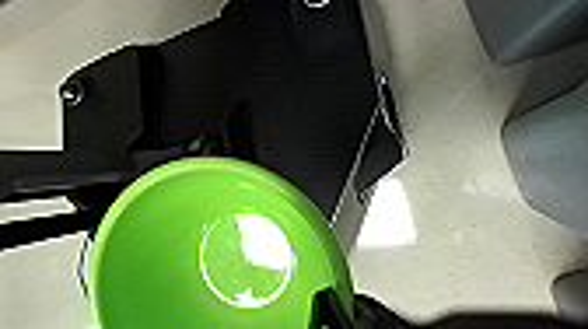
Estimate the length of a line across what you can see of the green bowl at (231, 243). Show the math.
True size ≈ 12.0 cm
Edges: (96, 243), (334, 243)
Size in the image = 334 − 96 = 238 px
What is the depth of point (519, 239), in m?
0.64
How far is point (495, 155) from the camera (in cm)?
64.8
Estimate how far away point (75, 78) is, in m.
0.65
